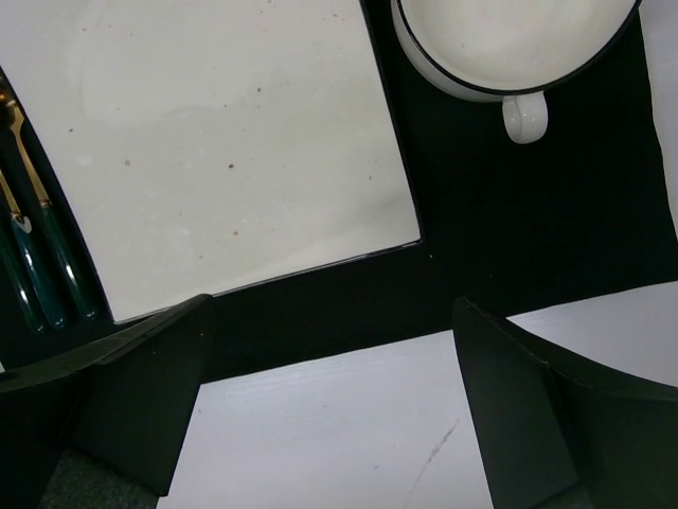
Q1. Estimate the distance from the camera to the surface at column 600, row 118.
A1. About 22.4 centimeters.

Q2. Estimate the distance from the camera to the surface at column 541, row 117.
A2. About 19.1 centimeters.

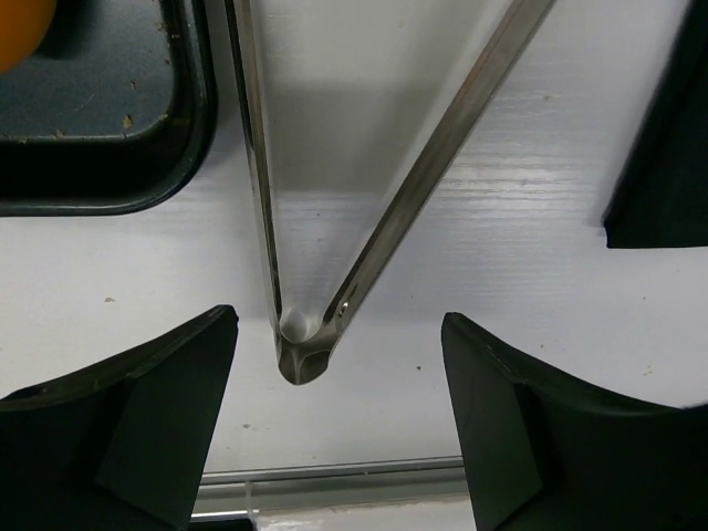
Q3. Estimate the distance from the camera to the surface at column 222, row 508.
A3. About 28.5 centimeters.

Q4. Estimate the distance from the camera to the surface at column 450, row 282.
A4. About 19.2 centimeters.

